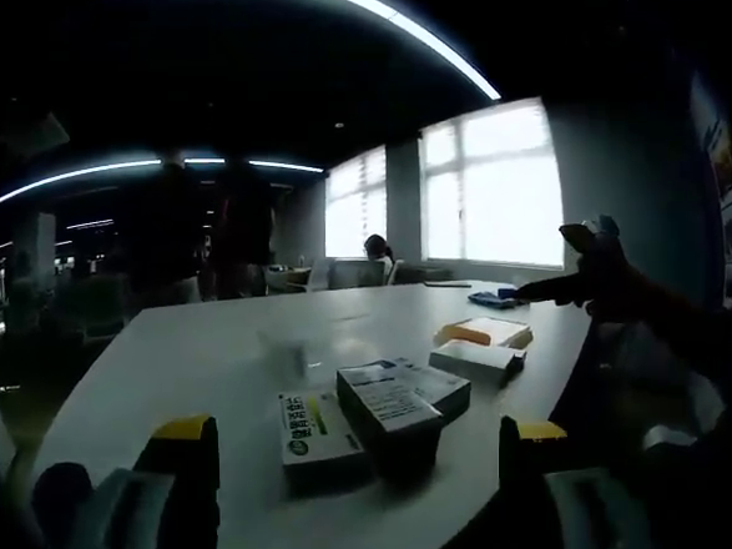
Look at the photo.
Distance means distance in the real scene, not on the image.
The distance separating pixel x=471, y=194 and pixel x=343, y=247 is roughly 2.74 m.
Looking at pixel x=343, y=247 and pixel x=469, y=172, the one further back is pixel x=343, y=247.
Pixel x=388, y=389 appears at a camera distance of 0.23 m.
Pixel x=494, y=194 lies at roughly 2.56 m from the camera.
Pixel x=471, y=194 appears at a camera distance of 2.80 m.
